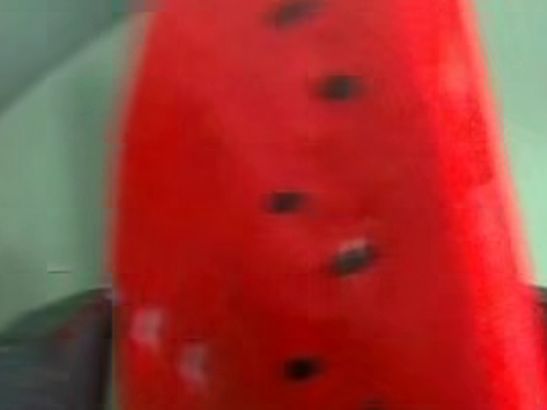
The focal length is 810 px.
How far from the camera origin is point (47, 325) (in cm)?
8.8

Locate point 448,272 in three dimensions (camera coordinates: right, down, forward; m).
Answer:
(0.015, 0.006, 0.069)

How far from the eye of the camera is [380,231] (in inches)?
2.93

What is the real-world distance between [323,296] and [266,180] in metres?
0.01

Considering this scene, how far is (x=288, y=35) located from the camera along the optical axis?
82mm

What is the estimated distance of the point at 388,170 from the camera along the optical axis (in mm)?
74

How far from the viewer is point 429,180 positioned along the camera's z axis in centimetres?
7.1

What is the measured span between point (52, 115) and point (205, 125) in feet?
0.22

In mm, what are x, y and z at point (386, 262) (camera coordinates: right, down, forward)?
(10, 5, 74)

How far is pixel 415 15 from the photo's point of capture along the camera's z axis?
74 mm

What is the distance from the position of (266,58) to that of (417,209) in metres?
0.03

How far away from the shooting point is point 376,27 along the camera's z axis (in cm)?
7.5

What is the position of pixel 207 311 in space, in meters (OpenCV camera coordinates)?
(-0.008, 0.013, 0.094)

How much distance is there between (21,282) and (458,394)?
0.297ft

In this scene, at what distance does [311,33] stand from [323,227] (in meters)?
0.02

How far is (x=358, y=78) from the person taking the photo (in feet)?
0.25

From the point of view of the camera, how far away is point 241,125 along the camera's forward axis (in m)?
0.09
